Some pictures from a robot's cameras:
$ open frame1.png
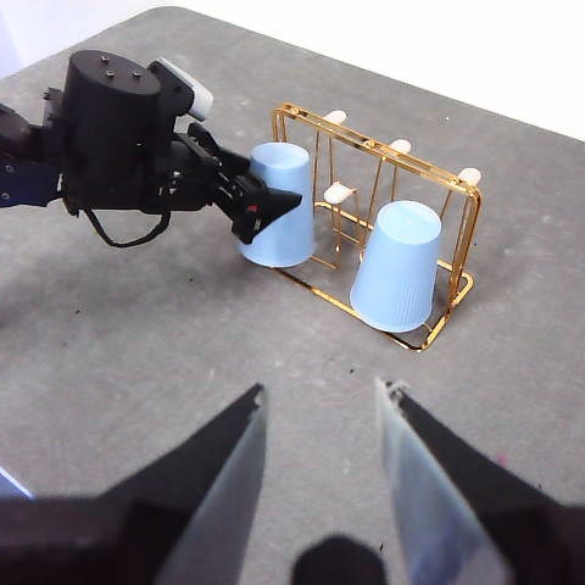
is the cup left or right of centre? Right
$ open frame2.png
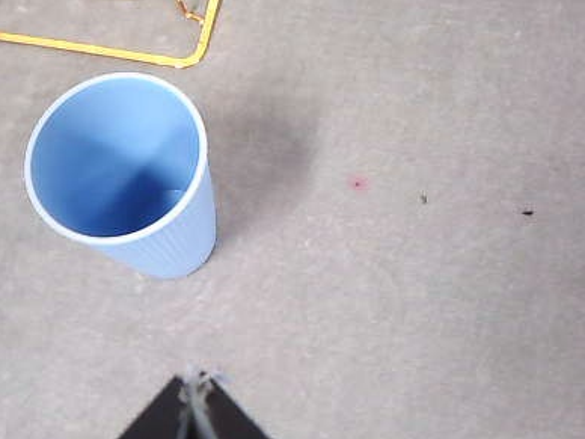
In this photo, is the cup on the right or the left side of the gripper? Left
